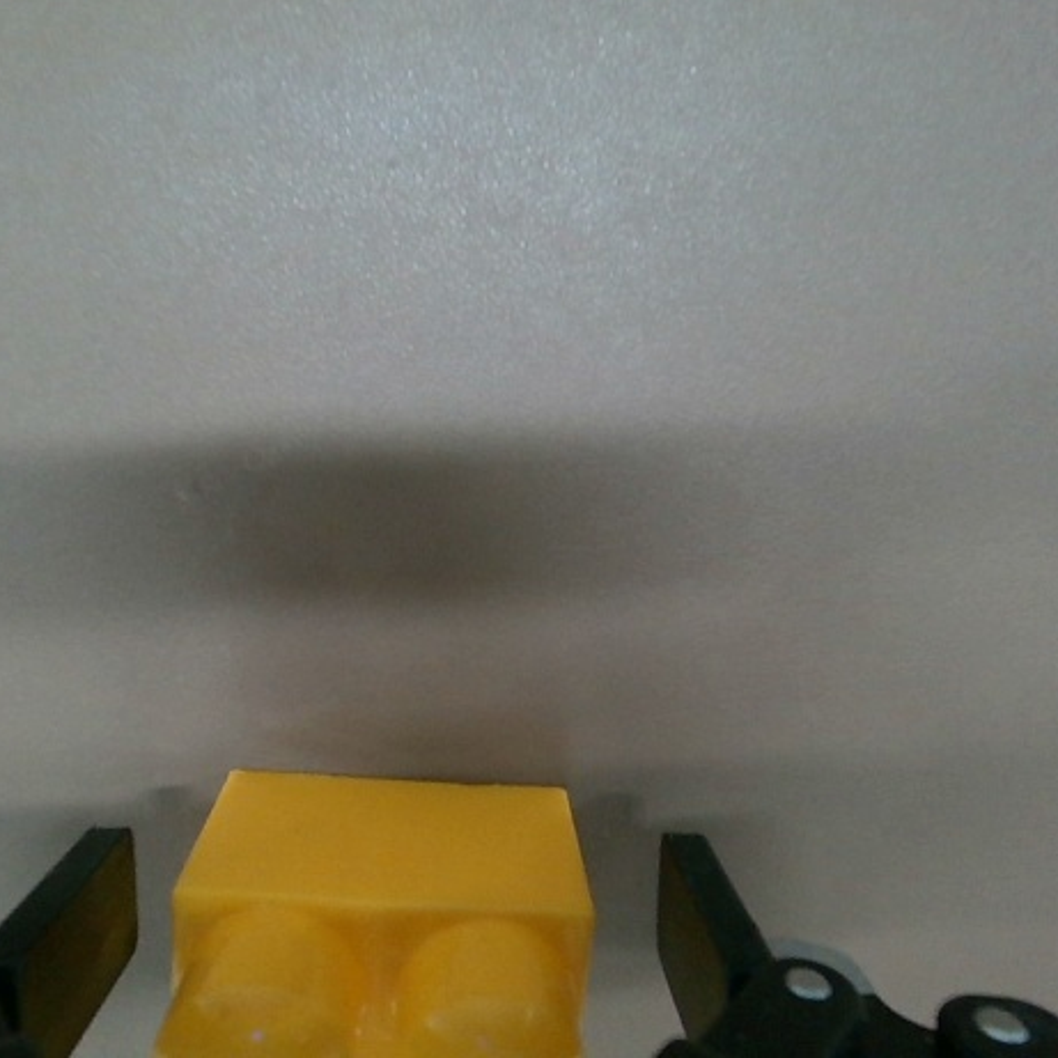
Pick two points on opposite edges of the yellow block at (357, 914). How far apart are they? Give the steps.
True span ~ 6.0 cm
Edges: (175, 914), (590, 914)
Apparent span = 590 - 175 = 415 px
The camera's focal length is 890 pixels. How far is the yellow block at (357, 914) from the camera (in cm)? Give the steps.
Distance from the camera = focal length * true span / apparent span = 890 * 6.0 / 415 = 12.9 cm
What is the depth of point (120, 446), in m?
0.148
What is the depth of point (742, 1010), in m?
0.100
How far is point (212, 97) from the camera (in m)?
0.138
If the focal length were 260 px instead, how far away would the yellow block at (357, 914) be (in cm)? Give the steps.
Distance from the camera = focal length * true span / apparent span = 260 * 6.0 / 415 = 3.8 cm
